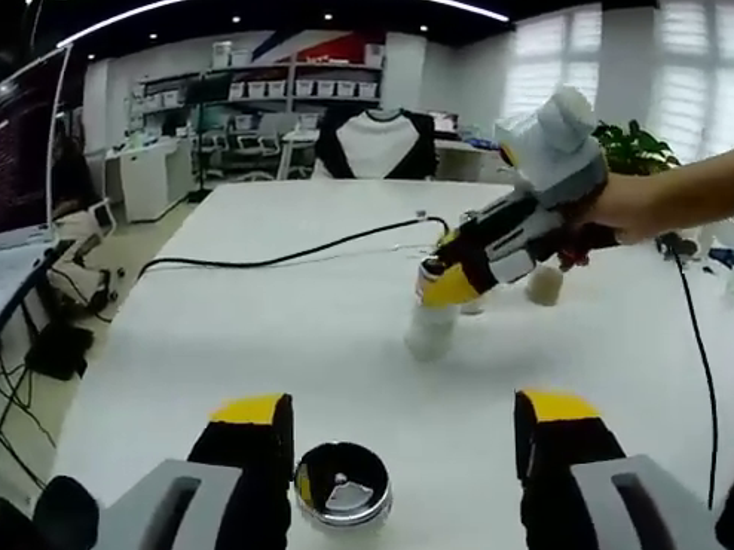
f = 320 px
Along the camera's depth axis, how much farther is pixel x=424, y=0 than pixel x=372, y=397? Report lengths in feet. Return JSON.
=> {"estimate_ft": 9.5}
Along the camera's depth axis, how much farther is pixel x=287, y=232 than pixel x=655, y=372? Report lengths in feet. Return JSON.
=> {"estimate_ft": 1.1}
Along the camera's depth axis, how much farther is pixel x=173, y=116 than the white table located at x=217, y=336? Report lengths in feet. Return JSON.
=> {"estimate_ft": 12.1}
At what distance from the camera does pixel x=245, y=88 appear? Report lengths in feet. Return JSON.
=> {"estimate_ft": 13.1}
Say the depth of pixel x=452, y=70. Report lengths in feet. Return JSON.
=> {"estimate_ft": 14.7}
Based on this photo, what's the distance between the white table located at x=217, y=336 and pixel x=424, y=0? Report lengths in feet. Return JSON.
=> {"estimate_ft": 16.4}
